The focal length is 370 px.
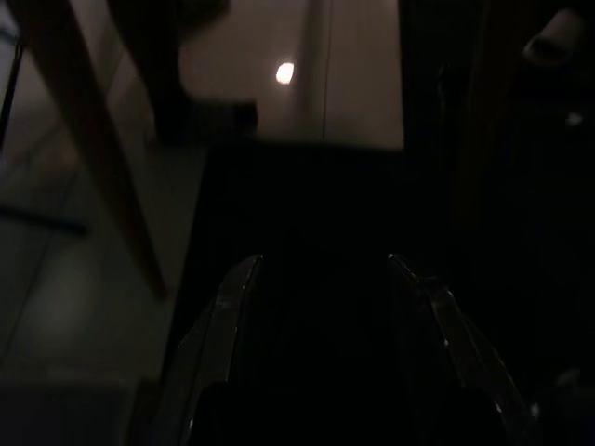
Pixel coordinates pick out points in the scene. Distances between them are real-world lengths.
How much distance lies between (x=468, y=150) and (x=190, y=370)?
2.176 ft

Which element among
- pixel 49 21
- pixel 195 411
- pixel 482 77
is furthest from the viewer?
pixel 482 77

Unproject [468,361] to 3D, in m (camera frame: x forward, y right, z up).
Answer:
(0.069, 0.032, -0.026)

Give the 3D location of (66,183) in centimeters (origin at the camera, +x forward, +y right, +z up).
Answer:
(85.3, -53.5, 9.5)

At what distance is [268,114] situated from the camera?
0.917 meters

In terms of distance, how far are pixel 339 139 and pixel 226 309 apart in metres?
0.839

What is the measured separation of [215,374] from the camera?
6.8 cm

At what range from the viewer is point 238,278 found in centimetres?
9.2

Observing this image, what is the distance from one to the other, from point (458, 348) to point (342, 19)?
1165mm

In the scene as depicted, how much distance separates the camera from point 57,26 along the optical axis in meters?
0.331

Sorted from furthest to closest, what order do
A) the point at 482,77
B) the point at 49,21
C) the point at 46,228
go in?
the point at 46,228 → the point at 482,77 → the point at 49,21

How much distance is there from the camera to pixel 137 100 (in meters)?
0.950

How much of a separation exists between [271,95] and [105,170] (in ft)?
1.880

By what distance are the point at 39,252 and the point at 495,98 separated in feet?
2.968

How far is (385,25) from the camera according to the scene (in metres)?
1.049

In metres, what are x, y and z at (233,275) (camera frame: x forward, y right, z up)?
(0.093, -0.016, -0.013)

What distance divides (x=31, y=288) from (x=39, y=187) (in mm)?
239

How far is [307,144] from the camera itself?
881mm

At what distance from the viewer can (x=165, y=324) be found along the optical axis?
2.350 ft

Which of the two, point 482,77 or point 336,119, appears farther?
point 336,119

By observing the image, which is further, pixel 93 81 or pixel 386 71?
pixel 386 71

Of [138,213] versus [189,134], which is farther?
[189,134]

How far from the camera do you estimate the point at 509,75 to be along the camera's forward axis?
1.573 feet
